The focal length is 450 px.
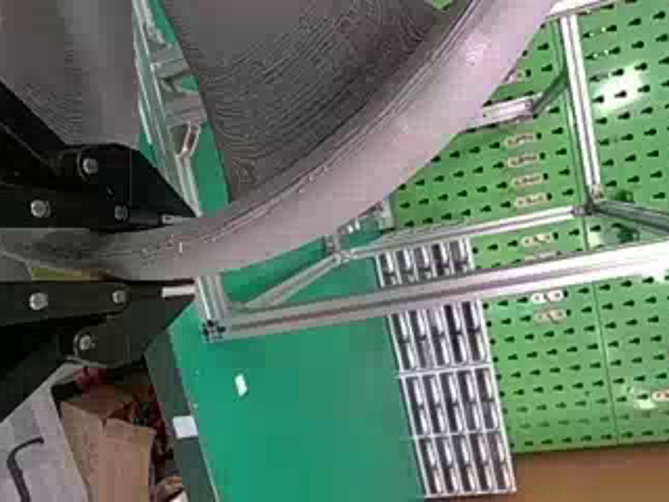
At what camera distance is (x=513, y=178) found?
42.66 inches

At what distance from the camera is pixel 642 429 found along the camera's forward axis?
1085mm

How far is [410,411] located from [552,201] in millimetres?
621

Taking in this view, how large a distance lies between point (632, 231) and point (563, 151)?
0.249 meters

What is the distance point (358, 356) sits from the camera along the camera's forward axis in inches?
32.58

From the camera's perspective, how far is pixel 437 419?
1067mm

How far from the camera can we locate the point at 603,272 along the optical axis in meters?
0.311

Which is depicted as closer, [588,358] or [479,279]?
[479,279]

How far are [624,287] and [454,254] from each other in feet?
1.485

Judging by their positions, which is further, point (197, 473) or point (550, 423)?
point (550, 423)

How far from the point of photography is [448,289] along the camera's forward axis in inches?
13.76

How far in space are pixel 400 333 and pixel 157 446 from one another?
553 mm

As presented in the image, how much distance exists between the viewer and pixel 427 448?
1.086m

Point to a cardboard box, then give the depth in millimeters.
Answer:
(113, 440), 838 millimeters

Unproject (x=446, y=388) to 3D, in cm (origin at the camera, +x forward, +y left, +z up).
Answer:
(105.1, -26.7, -32.6)

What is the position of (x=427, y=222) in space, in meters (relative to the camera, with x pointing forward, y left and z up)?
(1.166, -0.244, 0.074)

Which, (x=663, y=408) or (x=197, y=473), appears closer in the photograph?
(x=197, y=473)

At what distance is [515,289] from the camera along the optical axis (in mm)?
331
